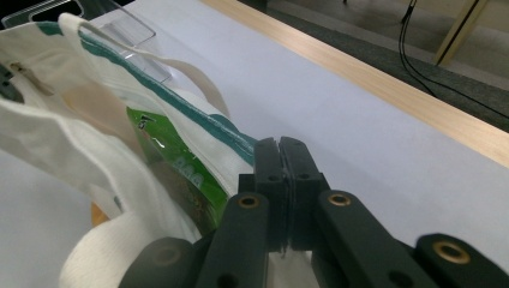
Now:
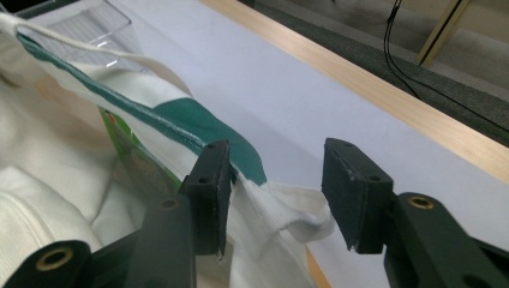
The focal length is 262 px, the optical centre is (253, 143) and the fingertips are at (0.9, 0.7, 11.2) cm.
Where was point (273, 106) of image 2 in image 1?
[294, 110]
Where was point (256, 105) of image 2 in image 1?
[278, 109]
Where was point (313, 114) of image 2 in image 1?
[335, 118]
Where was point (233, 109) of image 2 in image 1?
[257, 114]
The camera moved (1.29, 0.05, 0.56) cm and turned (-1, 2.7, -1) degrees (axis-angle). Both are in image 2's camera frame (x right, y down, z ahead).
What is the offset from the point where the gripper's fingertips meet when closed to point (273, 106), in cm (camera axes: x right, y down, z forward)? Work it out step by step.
Match in image 1: (294, 110)
Lens distortion: small
Without the rotation = (294, 110) rotated by (1, -2.7, 1) degrees = (282, 106)
Disparity in x = 282 - 273 = 9 px, too small to triangulate
Depth ≈ 36.2 cm
Right of the camera ≈ 2.6 cm
Down from the camera ≈ -5.2 cm
Offset = (right, down, depth) - fingertips = (2.6, -5.2, 36.2) - (0.9, 0.7, 11.2) = (1.7, -5.9, 25.0) cm
Would closing now pinch that exact spot? no
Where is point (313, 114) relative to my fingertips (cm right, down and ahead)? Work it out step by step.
Match in image 1: (335, 118)
Lens distortion: small
Without the rotation = (335, 118) rotated by (1, -2.7, 1) degrees = (322, 115)
Disparity in x = 322 - 313 = 9 px, too small to triangulate
Depth ≈ 35.1 cm
Right of the camera = (x - centre x) * depth / focal length = (313 - 253) * 35.1 / 262 = 8.0 cm
Down from the camera = (y - centre y) * depth / focal length = (114 - 143) * 35.1 / 262 = -3.9 cm
Offset = (right, down, depth) - fingertips = (8.0, -3.9, 35.1) - (0.9, 0.7, 11.2) = (7.1, -4.6, 23.9) cm
Would closing now pinch that exact spot? no
